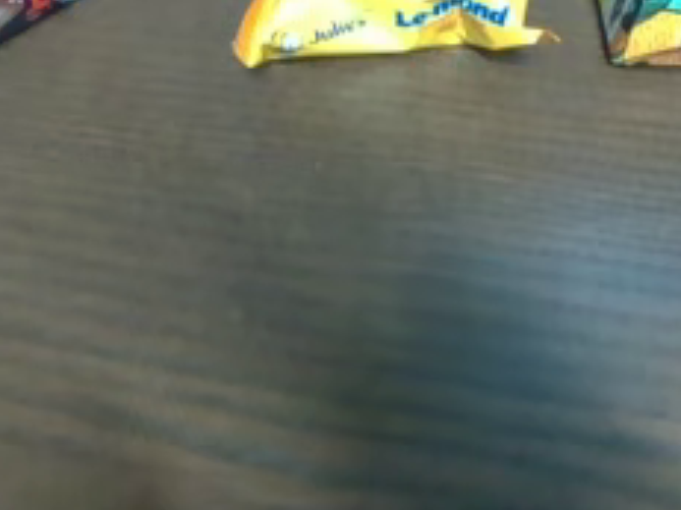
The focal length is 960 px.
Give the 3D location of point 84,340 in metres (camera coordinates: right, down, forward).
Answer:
(-0.056, 0.018, 0.207)

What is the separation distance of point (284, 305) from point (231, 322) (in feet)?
0.040

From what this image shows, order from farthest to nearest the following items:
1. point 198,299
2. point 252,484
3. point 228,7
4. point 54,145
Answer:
point 228,7 > point 54,145 > point 198,299 > point 252,484

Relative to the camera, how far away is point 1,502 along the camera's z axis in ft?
0.620

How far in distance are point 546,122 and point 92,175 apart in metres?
0.112

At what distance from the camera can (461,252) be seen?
0.721ft

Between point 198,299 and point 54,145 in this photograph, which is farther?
point 54,145

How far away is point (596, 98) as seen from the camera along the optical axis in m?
0.243

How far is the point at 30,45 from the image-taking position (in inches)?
9.75

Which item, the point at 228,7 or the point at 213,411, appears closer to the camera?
the point at 213,411

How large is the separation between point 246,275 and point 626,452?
0.292 feet

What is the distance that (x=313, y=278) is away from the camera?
0.707 ft

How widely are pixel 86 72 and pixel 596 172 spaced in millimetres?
131

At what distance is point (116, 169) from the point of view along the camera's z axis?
0.752 feet

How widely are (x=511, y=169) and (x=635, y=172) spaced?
0.030 meters

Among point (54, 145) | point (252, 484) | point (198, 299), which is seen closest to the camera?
point (252, 484)

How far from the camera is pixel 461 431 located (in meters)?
0.198

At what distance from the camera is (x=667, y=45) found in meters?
0.235

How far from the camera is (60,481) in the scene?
19.2 centimetres

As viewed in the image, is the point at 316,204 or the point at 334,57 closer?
the point at 316,204

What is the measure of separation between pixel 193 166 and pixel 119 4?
58 mm

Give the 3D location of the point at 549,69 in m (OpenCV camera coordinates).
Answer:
(0.054, -0.048, 0.247)

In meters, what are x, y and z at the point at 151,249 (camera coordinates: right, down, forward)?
(-0.043, -0.002, 0.219)
